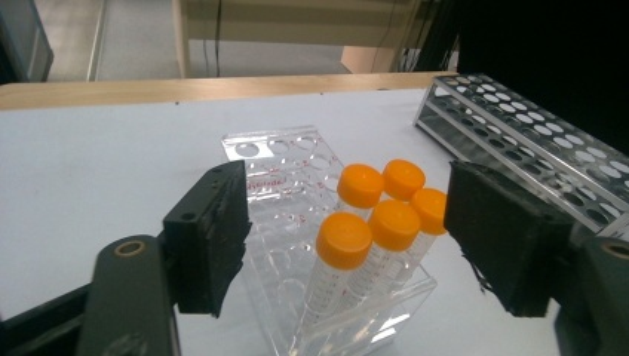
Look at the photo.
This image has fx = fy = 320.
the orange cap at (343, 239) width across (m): 0.019
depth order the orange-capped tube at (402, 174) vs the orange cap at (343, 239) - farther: orange-capped tube
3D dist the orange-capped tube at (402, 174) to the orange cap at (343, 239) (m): 0.055
